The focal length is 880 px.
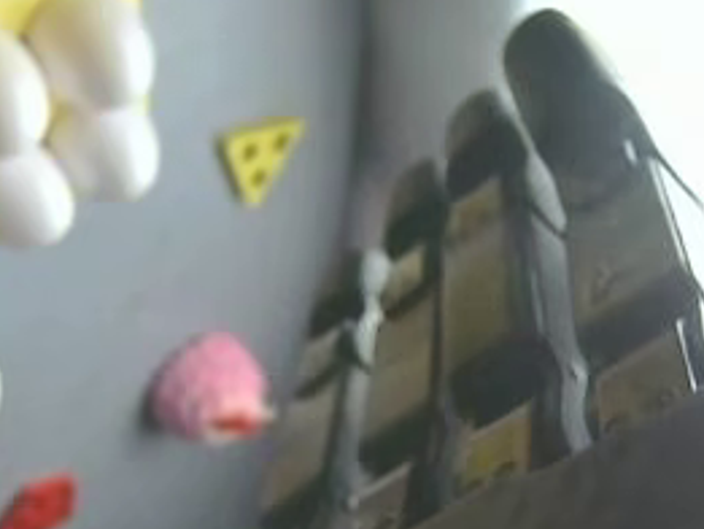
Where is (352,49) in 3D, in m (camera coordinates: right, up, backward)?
(0.000, 0.116, -0.504)

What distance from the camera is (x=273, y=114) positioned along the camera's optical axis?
48.0 cm

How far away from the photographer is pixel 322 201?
0.570m

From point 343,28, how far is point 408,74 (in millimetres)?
45

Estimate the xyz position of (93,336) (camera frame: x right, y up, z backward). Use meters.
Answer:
(-0.139, -0.038, -0.471)

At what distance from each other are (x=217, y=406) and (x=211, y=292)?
0.225 ft

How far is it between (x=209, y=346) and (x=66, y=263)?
138 mm

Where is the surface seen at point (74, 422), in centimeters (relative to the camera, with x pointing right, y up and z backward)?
(-16.0, -9.0, -50.0)

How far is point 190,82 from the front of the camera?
16.62 inches

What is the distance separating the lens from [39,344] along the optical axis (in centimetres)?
44.1

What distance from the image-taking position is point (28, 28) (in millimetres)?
306

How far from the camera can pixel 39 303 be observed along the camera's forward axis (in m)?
0.425

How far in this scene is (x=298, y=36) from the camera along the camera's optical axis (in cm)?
46.1

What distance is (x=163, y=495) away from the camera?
2.078ft

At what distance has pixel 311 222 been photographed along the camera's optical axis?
57.1 centimetres
